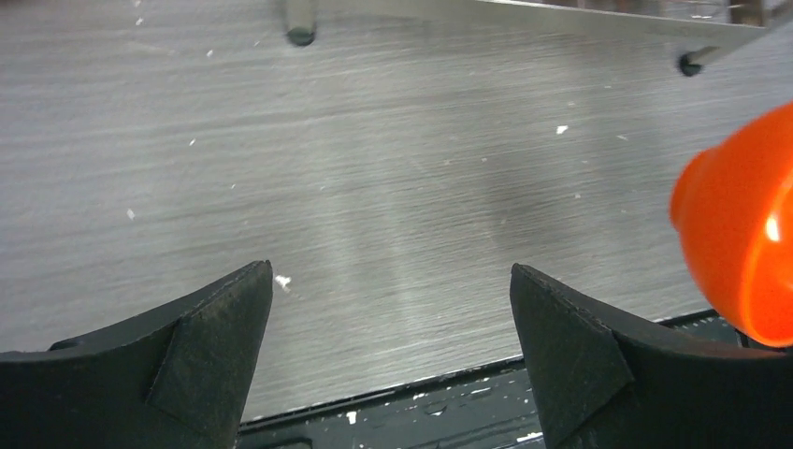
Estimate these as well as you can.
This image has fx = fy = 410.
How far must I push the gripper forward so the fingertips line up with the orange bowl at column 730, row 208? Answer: About 2.3 cm
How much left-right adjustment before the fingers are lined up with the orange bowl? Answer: Right: 13.2 cm
